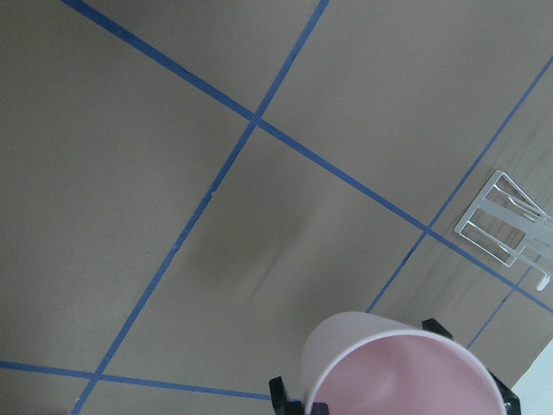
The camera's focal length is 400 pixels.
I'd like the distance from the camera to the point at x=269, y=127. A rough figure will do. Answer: About 48 centimetres.
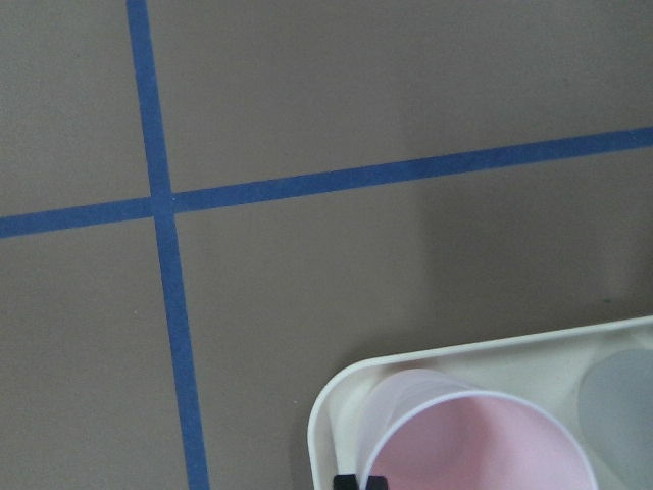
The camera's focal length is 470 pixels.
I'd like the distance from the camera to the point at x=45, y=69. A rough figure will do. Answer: About 23 centimetres.
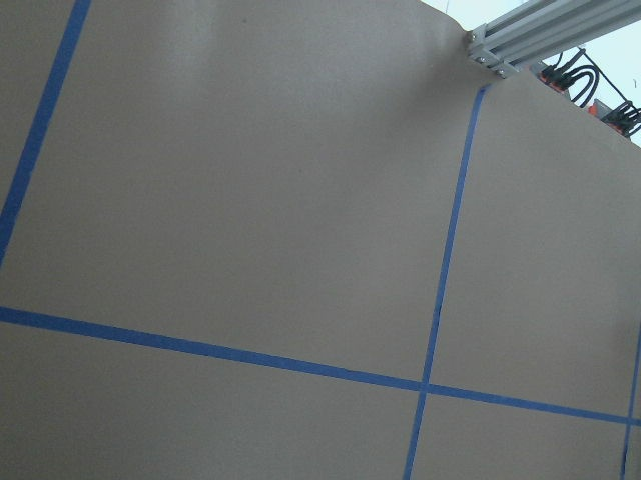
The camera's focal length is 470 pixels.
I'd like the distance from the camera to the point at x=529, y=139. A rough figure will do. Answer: About 58 centimetres.
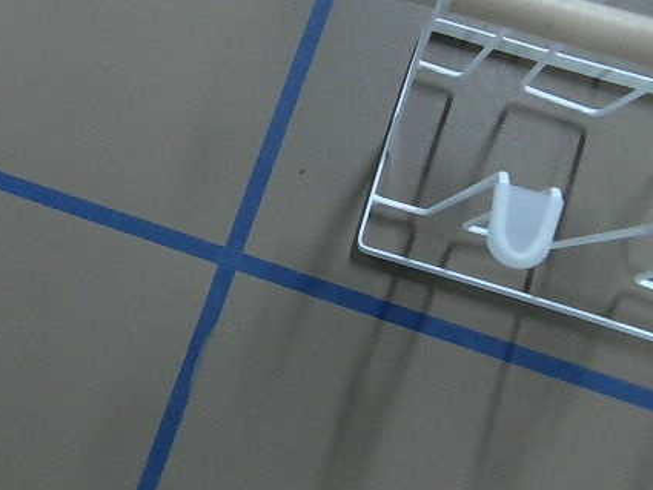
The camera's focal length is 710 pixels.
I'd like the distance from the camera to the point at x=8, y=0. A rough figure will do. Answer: About 40 centimetres.
